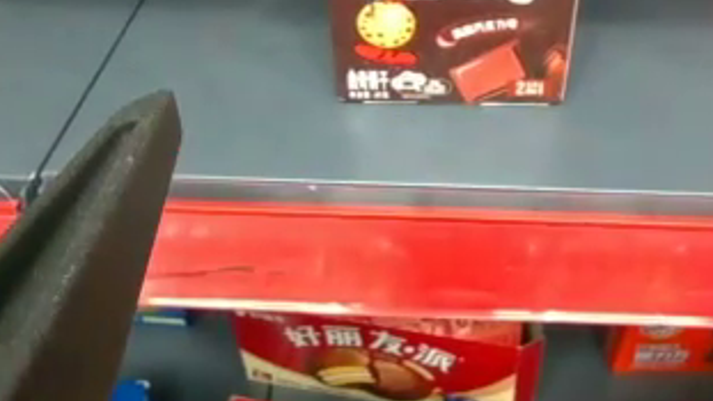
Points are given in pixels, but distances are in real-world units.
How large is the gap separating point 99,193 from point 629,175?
18.3 cm

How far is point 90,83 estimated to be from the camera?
0.991 feet

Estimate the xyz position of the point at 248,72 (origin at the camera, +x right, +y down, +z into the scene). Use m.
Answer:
(-0.043, -0.052, 0.300)

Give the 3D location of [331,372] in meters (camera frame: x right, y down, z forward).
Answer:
(-0.019, 0.135, 0.607)

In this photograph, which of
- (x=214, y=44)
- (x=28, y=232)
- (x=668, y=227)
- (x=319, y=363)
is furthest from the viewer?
(x=319, y=363)

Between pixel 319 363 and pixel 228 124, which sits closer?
pixel 228 124

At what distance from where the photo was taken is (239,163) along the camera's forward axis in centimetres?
25.9

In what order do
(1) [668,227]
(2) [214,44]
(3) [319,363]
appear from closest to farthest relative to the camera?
(1) [668,227]
(2) [214,44]
(3) [319,363]

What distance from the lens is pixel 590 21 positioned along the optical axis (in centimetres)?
30.0

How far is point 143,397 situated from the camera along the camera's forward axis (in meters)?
0.533

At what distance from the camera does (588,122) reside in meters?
0.255

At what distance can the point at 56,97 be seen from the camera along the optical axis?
297 millimetres

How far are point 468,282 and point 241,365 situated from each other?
449 millimetres

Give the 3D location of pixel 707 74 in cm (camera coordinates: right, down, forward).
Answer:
(13.2, -4.7, 26.8)

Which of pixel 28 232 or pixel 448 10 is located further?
pixel 448 10

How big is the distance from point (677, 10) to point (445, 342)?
1.025ft

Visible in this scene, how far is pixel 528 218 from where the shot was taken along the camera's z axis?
0.761 feet

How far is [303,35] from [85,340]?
243 millimetres

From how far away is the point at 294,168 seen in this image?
254 millimetres

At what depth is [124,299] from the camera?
0.100 meters

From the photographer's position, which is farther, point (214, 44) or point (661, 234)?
point (214, 44)

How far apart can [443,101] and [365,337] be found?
0.329 metres

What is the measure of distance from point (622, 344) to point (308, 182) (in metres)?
0.439
